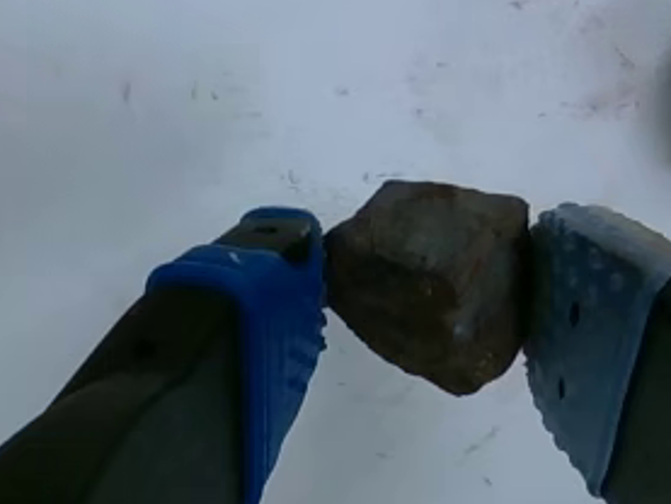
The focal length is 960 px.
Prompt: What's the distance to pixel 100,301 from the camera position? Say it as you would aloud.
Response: Fifteen centimetres.

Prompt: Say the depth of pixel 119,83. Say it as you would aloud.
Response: Fourteen centimetres.

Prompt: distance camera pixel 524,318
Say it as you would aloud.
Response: Fourteen centimetres.

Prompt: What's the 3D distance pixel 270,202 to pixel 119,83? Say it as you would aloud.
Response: Three centimetres.

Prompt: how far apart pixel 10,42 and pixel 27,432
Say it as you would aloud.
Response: Seven centimetres.

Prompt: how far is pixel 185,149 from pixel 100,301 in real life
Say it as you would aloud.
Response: Three centimetres.

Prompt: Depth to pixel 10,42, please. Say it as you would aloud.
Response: Thirteen centimetres.

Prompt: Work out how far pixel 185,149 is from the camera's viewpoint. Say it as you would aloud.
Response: Fourteen centimetres.

